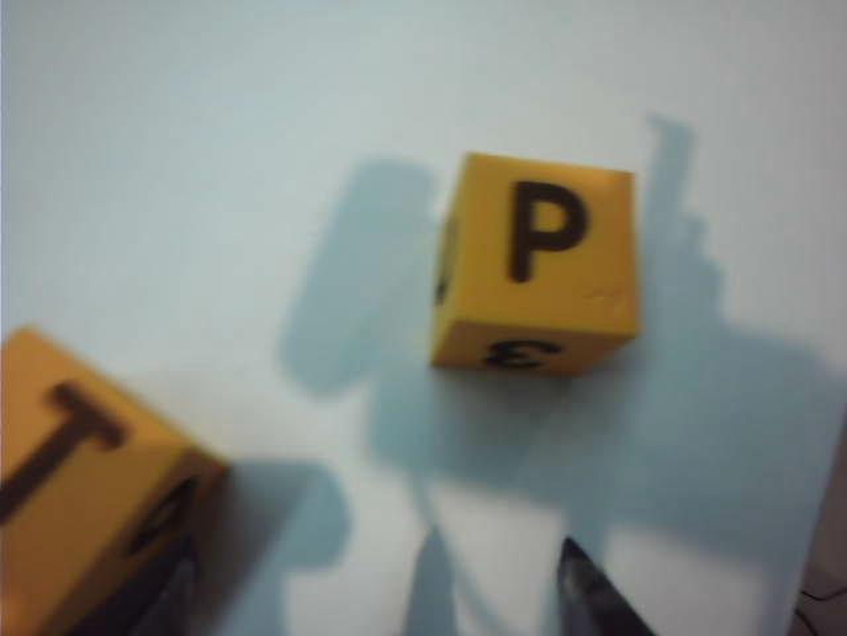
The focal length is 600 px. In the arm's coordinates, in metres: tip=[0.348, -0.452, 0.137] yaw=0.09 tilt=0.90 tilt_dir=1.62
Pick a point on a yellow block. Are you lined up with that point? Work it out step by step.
Yellow block: at (536, 290)
Spot straight below the gripper: (384, 563)
Gap right in the image ≈ 0.036 m
Gap up in the image ≈ 0.067 m
Image right, in the arm's axes = (cos(yaw), sin(yaw)) = (cos(0.09), sin(0.09)) = (0.996, 0.090)
Image up, in the arm's axes = (-sin(yaw), cos(yaw)) = (-0.090, 0.996)
Move = gap right · image right + gap up · image up = 0.036 · (0.996, 0.090) + 0.067 · (-0.090, 0.996) = (0.030, 0.070) m
New position = tip + move = (0.348, -0.452) + (0.030, 0.070) = (0.378, -0.382) m
Distance to move = √(0.030² + 0.070²) = 0.076 m
Lined up (within 0.02 m)? 0.076 ≥ 0.02, so no
